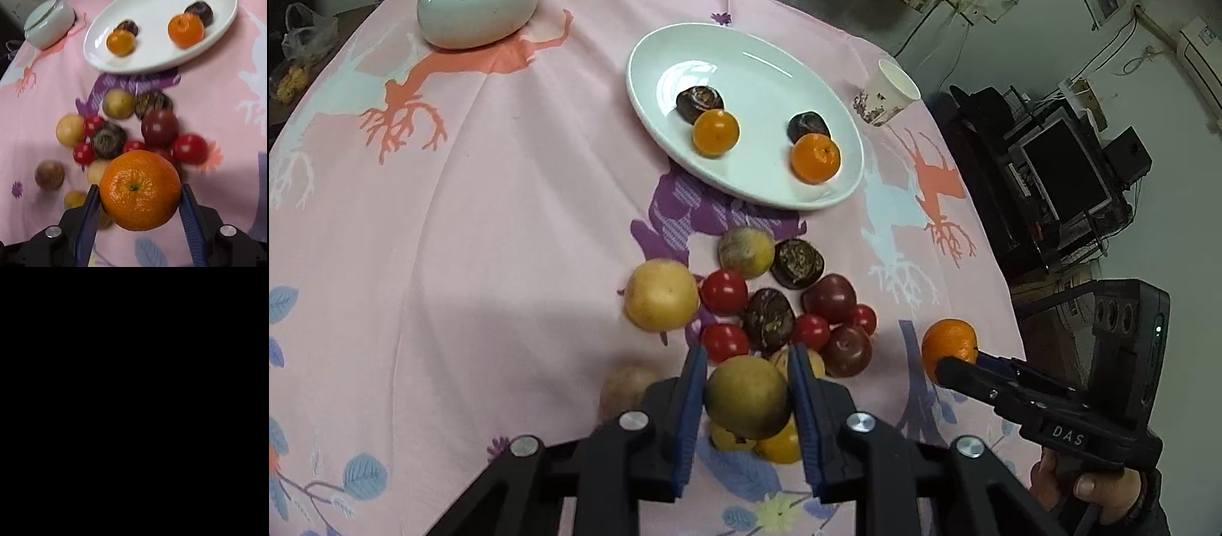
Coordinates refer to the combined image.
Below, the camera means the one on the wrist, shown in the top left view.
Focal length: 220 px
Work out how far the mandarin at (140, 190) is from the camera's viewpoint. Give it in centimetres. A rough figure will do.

10 centimeters.

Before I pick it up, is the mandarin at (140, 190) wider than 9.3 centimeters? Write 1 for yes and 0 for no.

0

